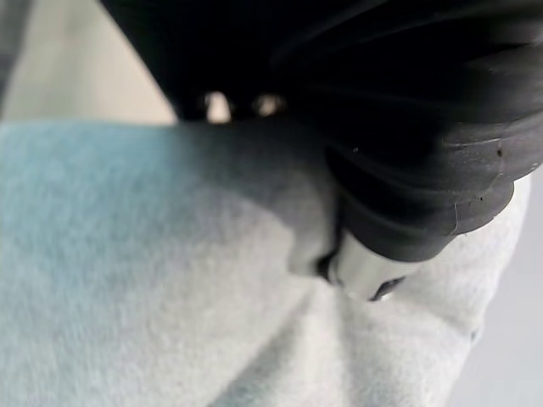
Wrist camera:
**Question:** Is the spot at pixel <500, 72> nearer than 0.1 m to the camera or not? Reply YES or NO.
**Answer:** YES

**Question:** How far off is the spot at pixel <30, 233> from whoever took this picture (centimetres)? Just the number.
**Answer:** 6.3

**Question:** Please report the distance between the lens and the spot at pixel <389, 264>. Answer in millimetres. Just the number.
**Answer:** 67

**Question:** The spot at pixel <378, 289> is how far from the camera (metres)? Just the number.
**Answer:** 0.081

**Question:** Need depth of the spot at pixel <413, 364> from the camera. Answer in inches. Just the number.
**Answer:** 4.0

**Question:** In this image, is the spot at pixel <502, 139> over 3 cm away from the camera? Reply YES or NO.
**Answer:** YES

